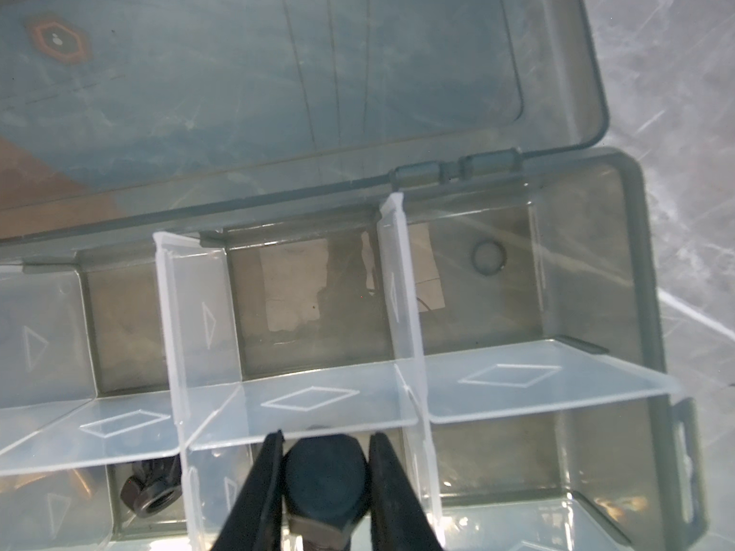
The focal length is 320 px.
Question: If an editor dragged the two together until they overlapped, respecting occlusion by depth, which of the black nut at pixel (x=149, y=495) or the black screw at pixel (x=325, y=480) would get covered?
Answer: The black nut.

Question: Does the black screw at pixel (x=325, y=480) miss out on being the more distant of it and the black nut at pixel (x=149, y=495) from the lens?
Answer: Yes.

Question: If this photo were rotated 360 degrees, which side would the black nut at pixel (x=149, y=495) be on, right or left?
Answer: Left.

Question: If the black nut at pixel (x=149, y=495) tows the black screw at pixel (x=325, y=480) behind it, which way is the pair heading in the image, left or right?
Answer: Left.

